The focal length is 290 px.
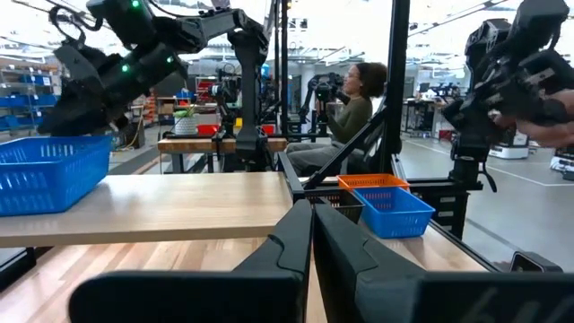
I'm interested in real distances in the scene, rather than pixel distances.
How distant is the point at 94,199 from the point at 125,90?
0.523 feet

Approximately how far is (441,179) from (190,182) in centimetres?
73.5

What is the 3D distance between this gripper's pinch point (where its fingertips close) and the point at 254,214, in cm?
19.0

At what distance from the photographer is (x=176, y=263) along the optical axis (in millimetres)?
472

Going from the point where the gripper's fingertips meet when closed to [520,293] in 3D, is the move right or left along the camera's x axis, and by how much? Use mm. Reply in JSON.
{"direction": "right", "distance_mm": 18}

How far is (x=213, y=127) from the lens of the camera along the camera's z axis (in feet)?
6.35

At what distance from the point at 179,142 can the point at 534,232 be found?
284.6 cm

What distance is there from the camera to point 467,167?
2.658 ft

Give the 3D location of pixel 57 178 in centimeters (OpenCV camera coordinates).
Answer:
(-23.3, 1.4, 28.9)

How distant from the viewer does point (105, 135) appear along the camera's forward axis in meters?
0.41

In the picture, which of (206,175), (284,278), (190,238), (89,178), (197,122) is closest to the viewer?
(284,278)

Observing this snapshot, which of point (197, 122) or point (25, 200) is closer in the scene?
point (25, 200)

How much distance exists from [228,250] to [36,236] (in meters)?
0.30

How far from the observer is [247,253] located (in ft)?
1.65

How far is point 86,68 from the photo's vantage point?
37.7 cm

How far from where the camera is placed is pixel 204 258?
48.4 cm

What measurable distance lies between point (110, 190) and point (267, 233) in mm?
221

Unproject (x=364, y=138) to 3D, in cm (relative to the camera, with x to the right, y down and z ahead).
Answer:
(19.9, -6.7, 76.4)

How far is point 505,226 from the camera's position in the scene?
2477mm

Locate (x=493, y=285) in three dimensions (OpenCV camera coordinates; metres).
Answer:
(0.025, 0.015, 0.035)

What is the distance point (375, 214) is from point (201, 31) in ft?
1.43

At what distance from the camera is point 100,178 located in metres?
0.39

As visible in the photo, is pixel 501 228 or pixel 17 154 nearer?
pixel 17 154

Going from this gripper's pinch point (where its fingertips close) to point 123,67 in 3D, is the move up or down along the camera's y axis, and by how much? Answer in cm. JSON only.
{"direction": "up", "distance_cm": 15.0}

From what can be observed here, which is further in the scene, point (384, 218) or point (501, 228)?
point (501, 228)

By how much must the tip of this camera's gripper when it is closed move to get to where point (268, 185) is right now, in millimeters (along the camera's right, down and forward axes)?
(-37, 9, 276)

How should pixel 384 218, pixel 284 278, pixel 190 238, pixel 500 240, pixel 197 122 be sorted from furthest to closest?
pixel 500 240
pixel 197 122
pixel 384 218
pixel 190 238
pixel 284 278
